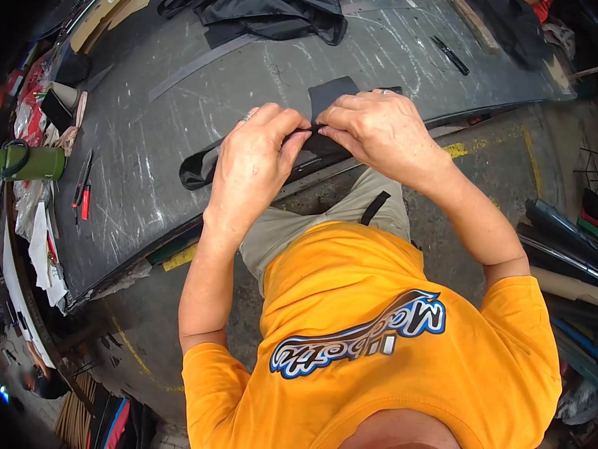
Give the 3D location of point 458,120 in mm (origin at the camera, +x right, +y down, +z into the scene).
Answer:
(817, -563, 899)

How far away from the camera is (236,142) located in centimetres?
19.6

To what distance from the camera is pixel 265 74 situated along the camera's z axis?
319 mm

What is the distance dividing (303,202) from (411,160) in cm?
103.4

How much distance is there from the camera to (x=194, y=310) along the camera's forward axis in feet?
0.917

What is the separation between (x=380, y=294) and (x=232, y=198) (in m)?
0.217

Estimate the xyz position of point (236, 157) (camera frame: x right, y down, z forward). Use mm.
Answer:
(-58, -61, 200)

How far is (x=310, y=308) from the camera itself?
0.973 ft

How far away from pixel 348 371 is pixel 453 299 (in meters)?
0.176

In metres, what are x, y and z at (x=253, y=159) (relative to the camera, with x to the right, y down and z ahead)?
(-0.041, -0.058, 0.199)

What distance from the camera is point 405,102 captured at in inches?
7.49

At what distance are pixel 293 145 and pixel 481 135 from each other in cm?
153.5

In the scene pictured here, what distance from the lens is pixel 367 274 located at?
11.71 inches

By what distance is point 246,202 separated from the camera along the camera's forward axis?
0.215 metres

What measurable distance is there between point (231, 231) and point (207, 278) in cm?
7.8

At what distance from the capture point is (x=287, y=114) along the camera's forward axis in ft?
0.674

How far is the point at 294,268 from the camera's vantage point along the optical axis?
1.161ft
